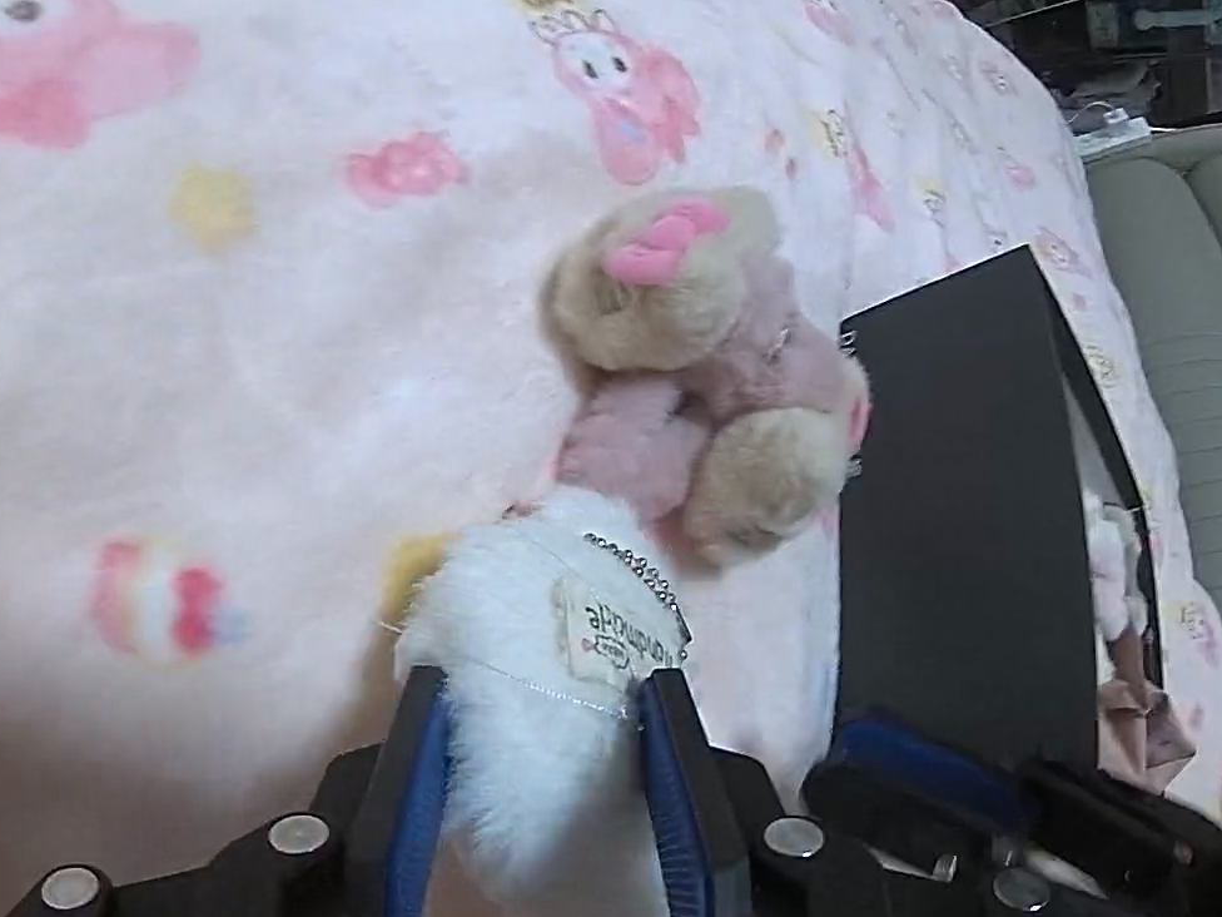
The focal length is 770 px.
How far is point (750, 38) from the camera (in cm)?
33.8
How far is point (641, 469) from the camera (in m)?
0.201
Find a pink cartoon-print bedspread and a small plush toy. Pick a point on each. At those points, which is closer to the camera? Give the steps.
Pink cartoon-print bedspread: pixel (87, 122), depth ≈ 11.7 cm
Small plush toy: pixel (726, 410), depth ≈ 20.3 cm
Compare the depths: 11.7 < 20.3
Closer to the camera: pink cartoon-print bedspread
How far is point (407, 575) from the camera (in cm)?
15.7
